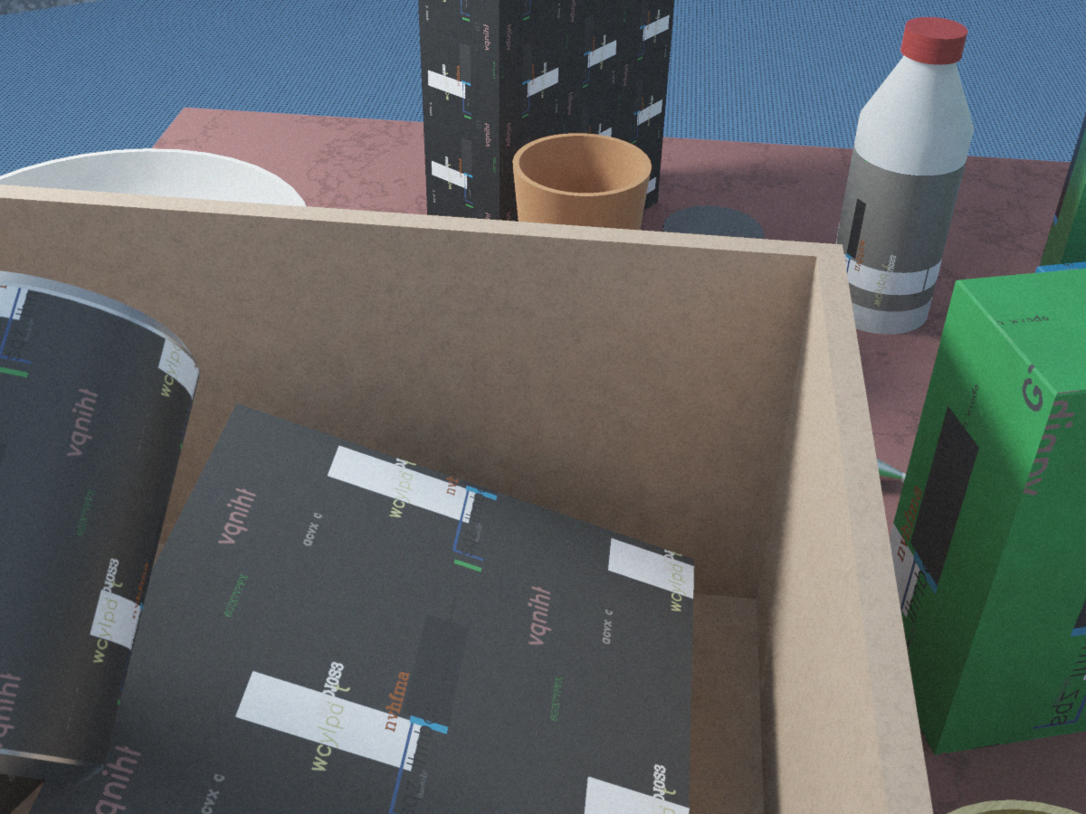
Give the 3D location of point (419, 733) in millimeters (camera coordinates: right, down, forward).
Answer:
(-36, 94, 360)

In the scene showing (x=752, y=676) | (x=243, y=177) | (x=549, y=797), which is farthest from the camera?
(x=243, y=177)

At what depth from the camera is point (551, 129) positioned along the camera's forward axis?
2.239 ft

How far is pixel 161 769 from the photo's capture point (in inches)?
12.76

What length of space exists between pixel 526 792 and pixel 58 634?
14.4 centimetres

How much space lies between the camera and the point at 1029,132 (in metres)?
2.331

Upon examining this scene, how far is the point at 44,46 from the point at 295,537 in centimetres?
249.7

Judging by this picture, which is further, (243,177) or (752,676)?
(243,177)

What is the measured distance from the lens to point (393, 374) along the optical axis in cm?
47.5

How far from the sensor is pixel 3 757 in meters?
0.263

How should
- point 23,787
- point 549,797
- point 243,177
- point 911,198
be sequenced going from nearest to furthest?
point 549,797
point 23,787
point 911,198
point 243,177

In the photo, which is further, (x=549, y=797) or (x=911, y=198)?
(x=911, y=198)

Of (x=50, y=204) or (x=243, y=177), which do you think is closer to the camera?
(x=50, y=204)

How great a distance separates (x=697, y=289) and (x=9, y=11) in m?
2.704

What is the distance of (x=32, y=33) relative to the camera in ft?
8.610

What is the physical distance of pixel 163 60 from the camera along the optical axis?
8.288 ft

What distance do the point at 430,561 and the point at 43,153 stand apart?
2.024 m

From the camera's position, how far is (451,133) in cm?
67.0

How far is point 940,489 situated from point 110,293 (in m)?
0.312

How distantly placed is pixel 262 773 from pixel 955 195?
480 mm

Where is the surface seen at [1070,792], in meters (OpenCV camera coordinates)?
(0.193, 0.141, 0.456)

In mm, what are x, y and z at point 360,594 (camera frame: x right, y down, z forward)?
(-57, 59, 390)

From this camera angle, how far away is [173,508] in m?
0.532
